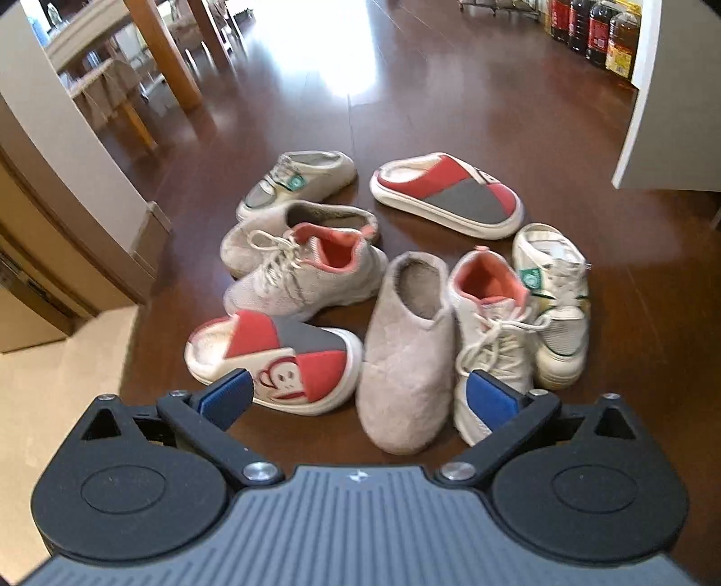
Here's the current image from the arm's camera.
Q: The point at x=210, y=436 nearer to the lens than the point at x=313, y=69?
A: yes
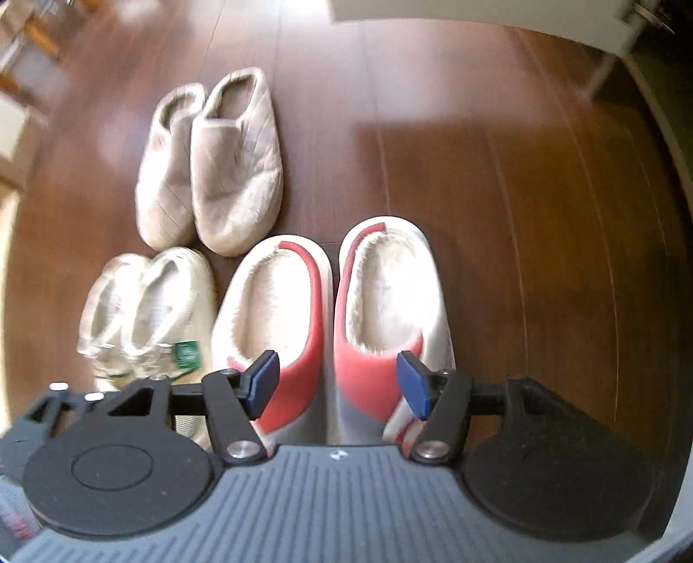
Q: The point at x=499, y=223 nearer to the lens than the point at x=131, y=193?
A: yes
